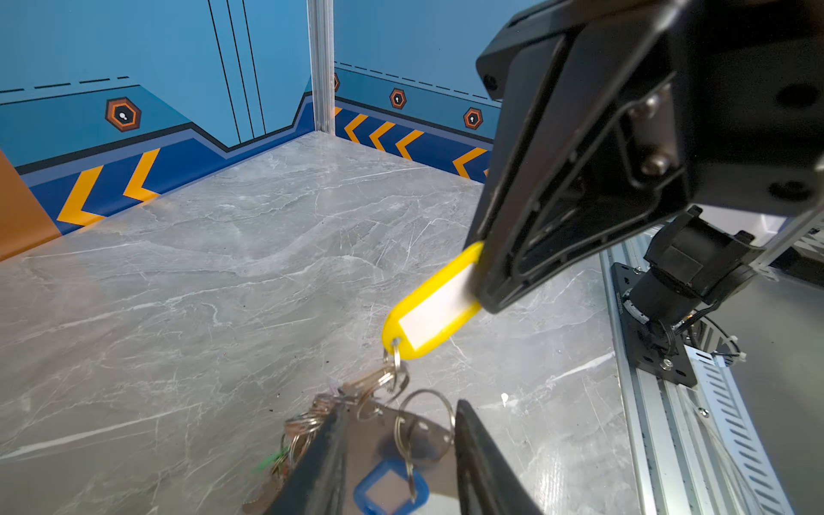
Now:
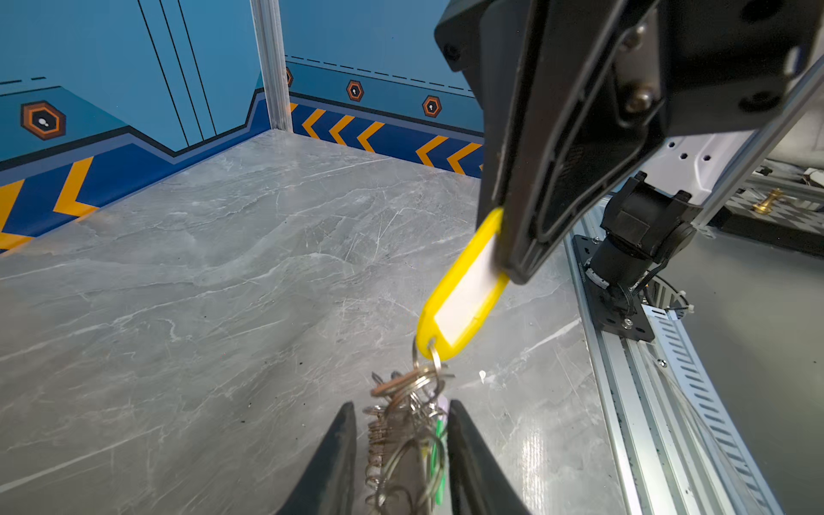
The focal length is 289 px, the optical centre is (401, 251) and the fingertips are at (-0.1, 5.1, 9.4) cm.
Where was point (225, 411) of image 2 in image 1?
[256, 398]
